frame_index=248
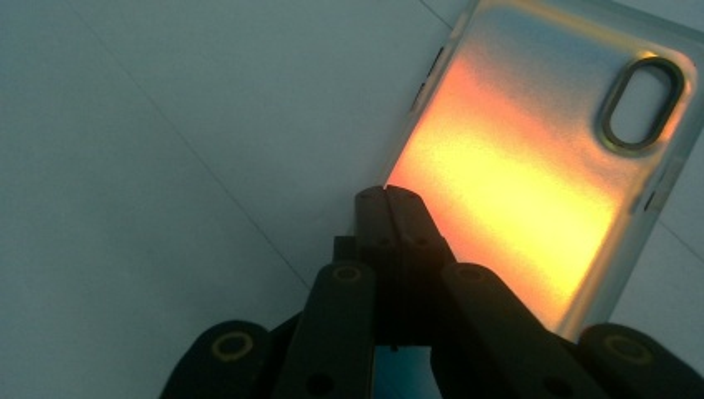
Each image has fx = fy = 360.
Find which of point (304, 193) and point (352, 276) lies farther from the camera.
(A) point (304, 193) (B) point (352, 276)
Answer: A
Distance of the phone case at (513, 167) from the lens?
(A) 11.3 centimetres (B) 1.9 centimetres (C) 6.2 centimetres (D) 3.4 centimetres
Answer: A
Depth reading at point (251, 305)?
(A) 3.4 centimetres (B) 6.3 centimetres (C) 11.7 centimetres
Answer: C
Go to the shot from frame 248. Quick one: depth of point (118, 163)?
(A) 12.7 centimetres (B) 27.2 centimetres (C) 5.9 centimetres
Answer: A
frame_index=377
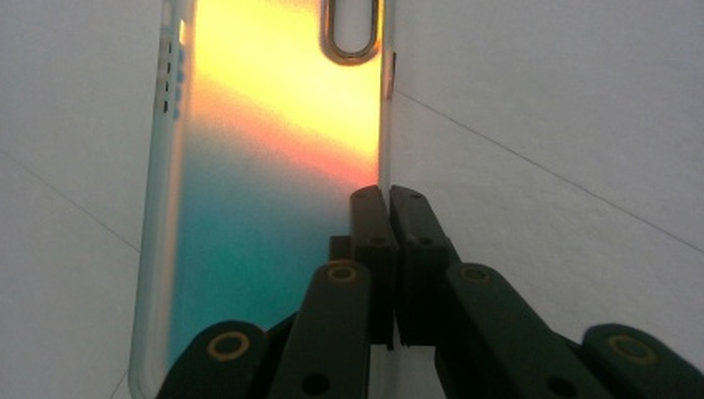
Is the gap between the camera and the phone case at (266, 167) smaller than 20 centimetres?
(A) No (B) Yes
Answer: B
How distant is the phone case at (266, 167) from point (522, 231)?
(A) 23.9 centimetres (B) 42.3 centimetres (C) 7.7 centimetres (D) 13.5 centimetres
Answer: C
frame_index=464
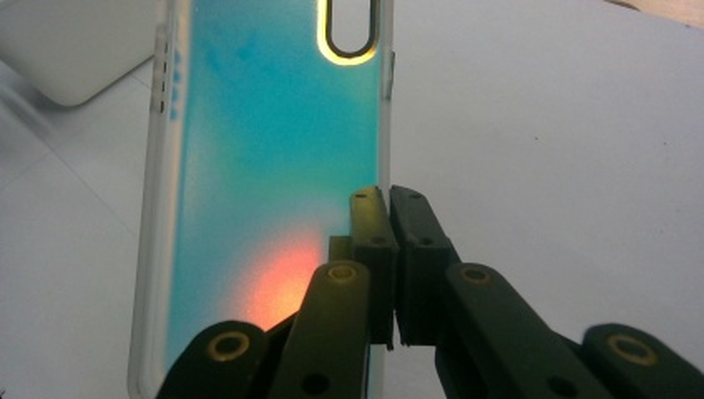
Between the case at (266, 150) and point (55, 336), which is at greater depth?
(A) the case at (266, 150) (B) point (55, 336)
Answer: B
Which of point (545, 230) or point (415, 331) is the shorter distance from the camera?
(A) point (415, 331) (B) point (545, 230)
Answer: A
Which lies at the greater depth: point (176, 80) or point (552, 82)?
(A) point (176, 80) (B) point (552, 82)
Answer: B
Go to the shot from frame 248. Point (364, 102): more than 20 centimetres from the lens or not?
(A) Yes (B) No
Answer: B
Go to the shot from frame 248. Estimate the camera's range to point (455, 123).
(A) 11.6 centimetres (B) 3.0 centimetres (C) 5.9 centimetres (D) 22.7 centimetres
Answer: A
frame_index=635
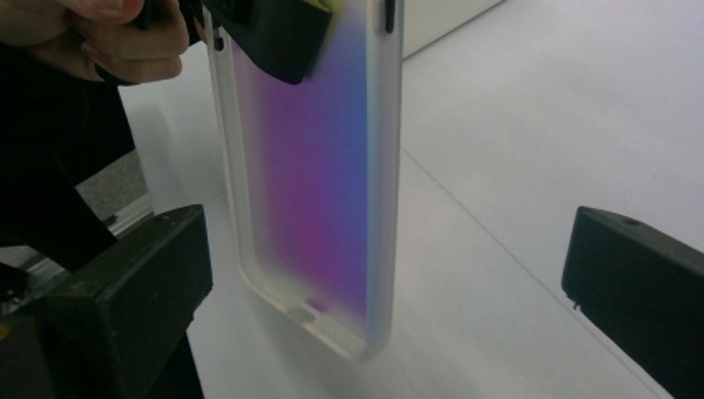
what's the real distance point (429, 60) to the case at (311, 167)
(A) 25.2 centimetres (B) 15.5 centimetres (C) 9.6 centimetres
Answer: A
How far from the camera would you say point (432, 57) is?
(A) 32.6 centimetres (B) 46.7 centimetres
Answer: A
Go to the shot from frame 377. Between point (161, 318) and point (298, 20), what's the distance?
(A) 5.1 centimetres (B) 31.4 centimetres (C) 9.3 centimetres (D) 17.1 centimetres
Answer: C
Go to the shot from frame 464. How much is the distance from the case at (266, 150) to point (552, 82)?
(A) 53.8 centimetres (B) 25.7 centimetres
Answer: B
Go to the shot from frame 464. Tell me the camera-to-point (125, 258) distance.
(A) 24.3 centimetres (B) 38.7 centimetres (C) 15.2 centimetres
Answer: A
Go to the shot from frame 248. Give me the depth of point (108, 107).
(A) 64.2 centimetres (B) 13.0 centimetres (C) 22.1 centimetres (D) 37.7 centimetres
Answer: B
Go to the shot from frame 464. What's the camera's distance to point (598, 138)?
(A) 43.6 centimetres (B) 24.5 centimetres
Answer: B
